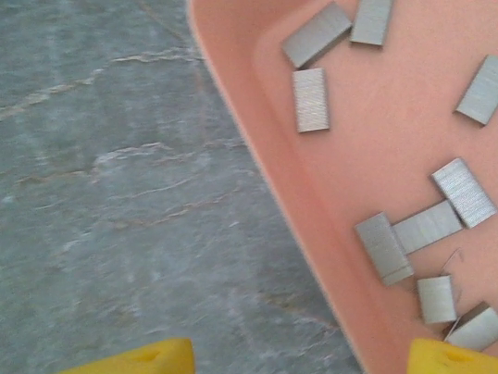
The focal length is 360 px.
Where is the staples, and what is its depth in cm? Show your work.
Pixel: (463, 199)
Endpoints: (445, 166), (483, 220)
Apparent size = √((483 − 445)² + (220 − 166)²) = 66 px
Actual size ≈ 2.5 cm
Distance = focal length × actual size / apparent size = 360 × 2.5 / 66 = 13.6 cm
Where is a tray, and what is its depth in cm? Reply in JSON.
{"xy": [287, 186], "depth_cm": 11.8}
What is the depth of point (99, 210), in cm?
16.4
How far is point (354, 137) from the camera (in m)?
0.144
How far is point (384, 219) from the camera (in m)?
0.141
